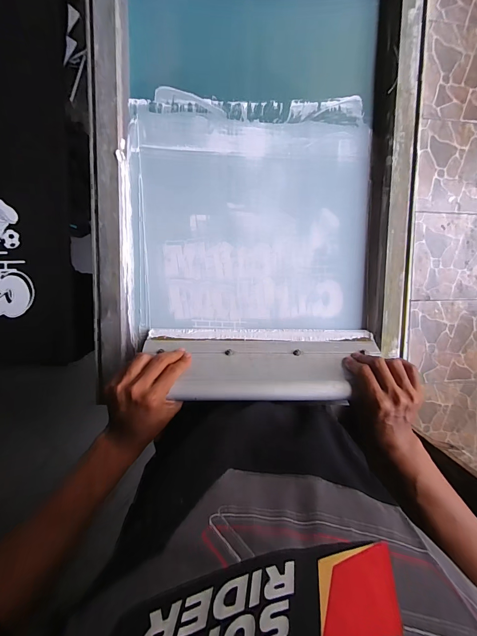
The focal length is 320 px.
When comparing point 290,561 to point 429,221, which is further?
point 429,221

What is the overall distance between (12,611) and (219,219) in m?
0.511

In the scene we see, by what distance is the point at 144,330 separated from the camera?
1.630 feet

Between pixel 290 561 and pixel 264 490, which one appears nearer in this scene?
pixel 290 561

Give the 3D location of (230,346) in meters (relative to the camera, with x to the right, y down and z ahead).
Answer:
(-0.012, 0.042, 0.466)

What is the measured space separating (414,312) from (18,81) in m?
1.666

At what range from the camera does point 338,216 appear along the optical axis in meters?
0.500

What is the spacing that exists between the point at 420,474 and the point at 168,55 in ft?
2.277

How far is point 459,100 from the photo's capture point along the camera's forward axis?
1.536m

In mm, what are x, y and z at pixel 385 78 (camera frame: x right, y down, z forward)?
(220, -359, 473)

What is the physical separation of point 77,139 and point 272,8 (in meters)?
0.354

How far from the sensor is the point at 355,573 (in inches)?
7.87

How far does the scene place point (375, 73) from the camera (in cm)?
48.4

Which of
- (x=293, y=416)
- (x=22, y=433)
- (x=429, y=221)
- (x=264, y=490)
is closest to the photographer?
(x=264, y=490)

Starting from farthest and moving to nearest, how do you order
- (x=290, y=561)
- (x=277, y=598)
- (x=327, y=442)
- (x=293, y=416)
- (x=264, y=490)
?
(x=293, y=416)
(x=327, y=442)
(x=264, y=490)
(x=290, y=561)
(x=277, y=598)

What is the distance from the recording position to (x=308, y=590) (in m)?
0.184

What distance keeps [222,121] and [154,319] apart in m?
0.319

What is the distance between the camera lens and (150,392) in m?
0.375

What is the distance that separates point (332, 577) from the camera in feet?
0.635

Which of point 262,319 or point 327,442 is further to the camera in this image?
point 262,319

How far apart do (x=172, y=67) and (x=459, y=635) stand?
26.63 inches

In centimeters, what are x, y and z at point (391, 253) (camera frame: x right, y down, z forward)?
(23.4, -9.8, 48.4)

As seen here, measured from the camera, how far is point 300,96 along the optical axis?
482mm
